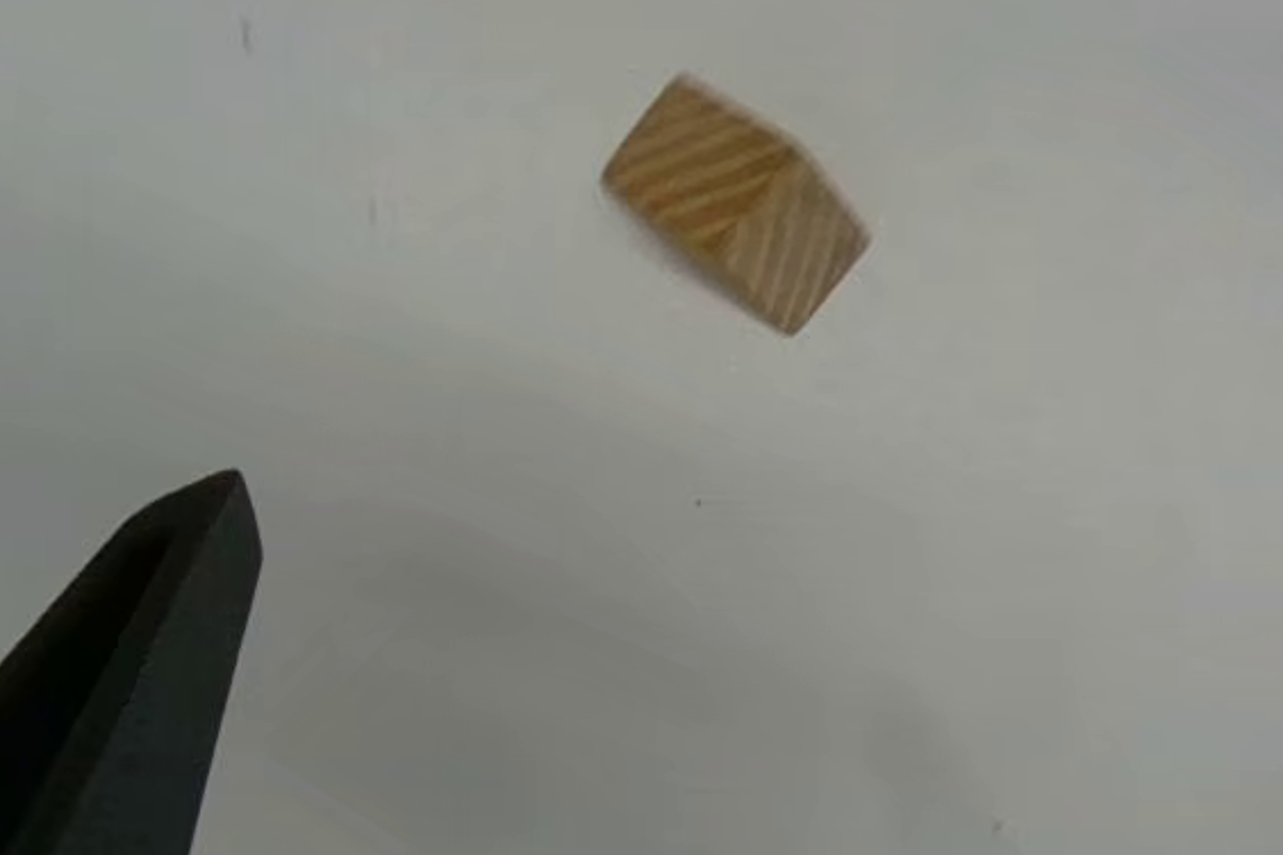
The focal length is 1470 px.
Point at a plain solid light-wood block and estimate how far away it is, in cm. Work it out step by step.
Location: (715, 178)
Edges: (642, 116), (838, 279)
Size in pixels = sqrt((838 - 642)**2 + (279 - 116)**2) = 255 px
True size ~ 4.8 cm
Depth = focal length * true size / size in pixels = 1470 * 4.8 / 255 = 27.7 cm
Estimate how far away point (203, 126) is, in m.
0.270
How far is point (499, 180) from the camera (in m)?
0.278
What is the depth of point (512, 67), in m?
0.275
